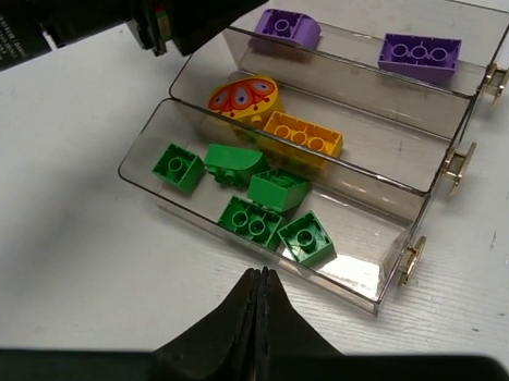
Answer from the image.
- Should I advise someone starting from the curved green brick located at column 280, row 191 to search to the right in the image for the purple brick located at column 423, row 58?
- yes
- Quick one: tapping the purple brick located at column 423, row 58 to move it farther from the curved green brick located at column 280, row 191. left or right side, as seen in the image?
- left
